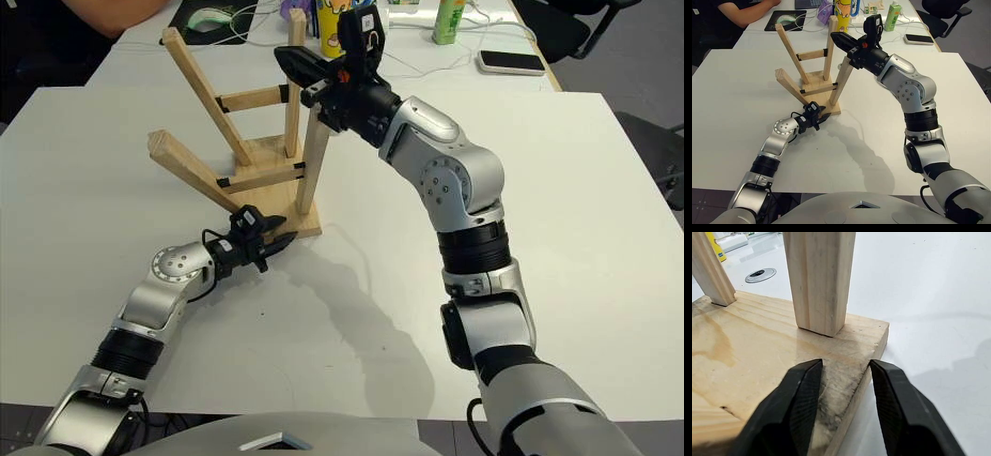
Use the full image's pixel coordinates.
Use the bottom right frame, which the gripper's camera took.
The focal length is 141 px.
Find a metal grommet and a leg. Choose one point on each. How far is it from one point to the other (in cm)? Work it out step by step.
Metal grommet: at (760, 275), depth ~ 28.1 cm
Leg: at (819, 278), depth ~ 9.5 cm
Offset across the image ~ 18.4 cm
Depth offset = 28.1 - 9.5 = 18.6 cm
Total distance = sqrt(offset across the image**2 + depth offset**2) = sqrt(18.4**2 + 18.6**2) = 26.2 cm
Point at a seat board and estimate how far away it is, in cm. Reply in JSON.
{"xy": [846, 344], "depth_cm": 11.5}
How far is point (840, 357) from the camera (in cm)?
10.7
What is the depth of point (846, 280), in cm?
10.0
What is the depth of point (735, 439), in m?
0.063
